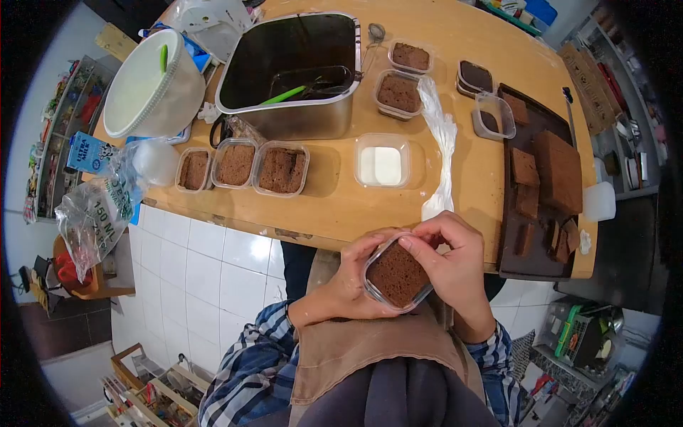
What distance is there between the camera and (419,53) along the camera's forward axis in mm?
285

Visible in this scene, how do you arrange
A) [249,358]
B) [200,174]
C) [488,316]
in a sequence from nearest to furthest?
[488,316]
[249,358]
[200,174]

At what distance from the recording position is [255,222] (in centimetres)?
32.9

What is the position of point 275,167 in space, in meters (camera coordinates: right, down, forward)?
(-0.092, -0.066, 0.292)

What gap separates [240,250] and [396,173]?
103.1cm

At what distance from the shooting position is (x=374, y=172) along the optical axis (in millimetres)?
314

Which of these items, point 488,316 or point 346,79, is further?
point 346,79

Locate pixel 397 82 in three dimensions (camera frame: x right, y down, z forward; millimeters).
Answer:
(86, -204, 285)

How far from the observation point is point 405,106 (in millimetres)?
281

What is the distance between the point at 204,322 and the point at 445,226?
1.49 metres

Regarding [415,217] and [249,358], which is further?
[415,217]

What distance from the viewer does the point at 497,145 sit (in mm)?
303

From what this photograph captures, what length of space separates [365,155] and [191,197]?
32.4cm

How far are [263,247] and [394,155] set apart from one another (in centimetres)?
95.8

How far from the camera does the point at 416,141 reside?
0.31m

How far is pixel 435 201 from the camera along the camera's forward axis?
26.1cm

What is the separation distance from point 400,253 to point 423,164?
0.15 m

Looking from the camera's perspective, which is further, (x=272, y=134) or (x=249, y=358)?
(x=272, y=134)

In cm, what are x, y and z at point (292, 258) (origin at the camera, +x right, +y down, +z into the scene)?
(-12.3, 10.8, 52.6)

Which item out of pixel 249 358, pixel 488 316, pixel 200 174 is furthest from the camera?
pixel 200 174

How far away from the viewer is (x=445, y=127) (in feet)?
0.85

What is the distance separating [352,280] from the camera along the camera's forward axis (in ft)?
0.71

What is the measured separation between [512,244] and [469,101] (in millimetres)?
261
